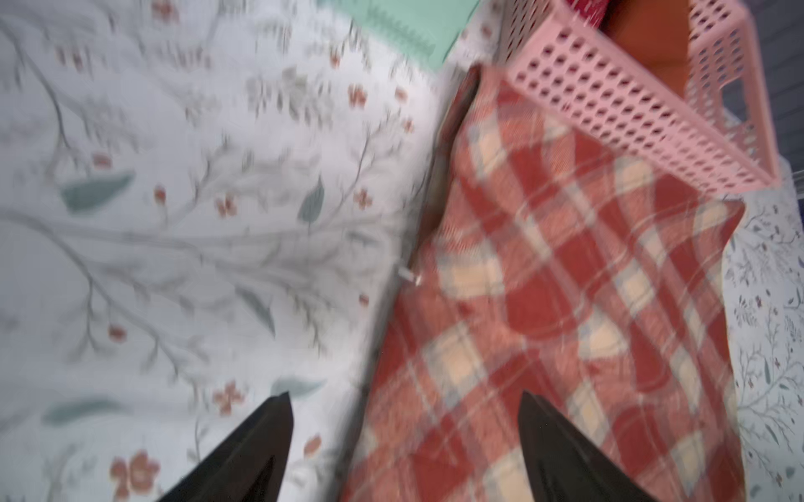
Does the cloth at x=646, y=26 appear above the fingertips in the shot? Yes.
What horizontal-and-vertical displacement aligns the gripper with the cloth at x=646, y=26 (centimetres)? Needs 26.2 cm to the right and 15.2 cm up to point at the cloth at x=646, y=26.
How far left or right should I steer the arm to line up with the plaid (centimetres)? 14.1 cm to the right to line up with the plaid.
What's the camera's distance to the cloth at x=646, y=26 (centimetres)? Estimated at 29.9 cm.
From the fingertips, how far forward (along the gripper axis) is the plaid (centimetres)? 13.5 cm along the approach axis.
